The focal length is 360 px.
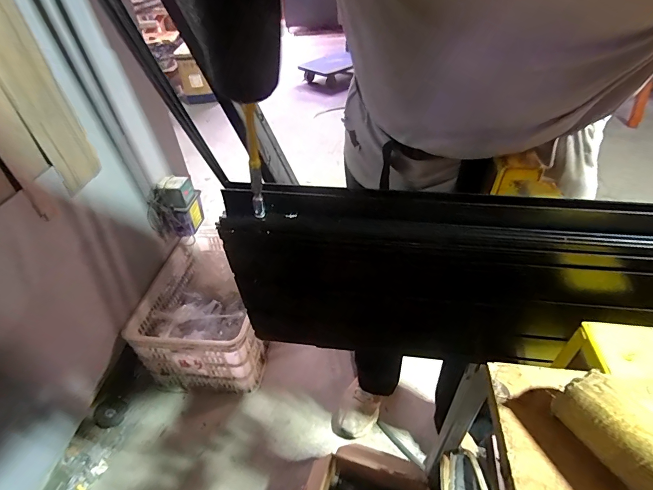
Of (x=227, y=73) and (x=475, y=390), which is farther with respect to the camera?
(x=475, y=390)

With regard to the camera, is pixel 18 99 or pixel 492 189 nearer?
pixel 492 189

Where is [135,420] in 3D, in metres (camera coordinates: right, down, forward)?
(-0.599, 0.550, 1.127)

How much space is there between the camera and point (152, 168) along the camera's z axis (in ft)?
3.879

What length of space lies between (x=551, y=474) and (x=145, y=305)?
117.8 cm

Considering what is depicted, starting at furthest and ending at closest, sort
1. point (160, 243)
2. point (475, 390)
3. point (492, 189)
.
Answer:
point (160, 243) > point (475, 390) > point (492, 189)

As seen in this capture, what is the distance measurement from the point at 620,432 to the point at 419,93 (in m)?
0.296

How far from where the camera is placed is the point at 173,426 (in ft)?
3.644

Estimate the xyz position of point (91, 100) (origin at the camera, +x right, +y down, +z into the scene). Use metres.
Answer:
(-0.611, -0.376, 0.936)

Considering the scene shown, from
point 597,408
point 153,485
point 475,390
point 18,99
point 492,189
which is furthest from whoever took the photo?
point 153,485

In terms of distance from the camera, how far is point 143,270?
1175 millimetres

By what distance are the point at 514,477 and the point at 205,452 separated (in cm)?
110.1

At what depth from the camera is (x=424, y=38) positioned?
0.292 metres

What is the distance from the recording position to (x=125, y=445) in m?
1.072

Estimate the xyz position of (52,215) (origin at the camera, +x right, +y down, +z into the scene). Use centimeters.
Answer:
(-63.3, -6.8, 83.1)

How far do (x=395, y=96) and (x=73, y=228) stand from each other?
890mm

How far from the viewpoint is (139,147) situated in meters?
1.124

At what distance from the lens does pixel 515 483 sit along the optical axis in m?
0.157

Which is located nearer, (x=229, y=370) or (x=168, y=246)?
(x=229, y=370)

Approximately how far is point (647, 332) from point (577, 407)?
11.3 cm

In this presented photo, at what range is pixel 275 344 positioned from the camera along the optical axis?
1319 millimetres

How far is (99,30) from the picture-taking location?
93.5cm

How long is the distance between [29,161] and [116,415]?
2.660ft
